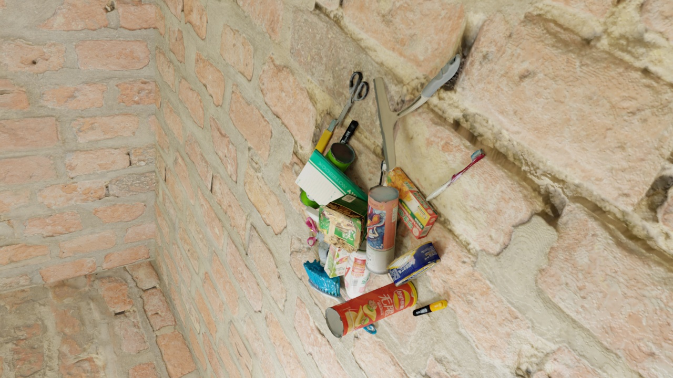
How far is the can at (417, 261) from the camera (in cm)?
106.6
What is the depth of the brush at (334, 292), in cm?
138.2
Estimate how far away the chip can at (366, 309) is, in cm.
109.9
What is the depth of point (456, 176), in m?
0.96
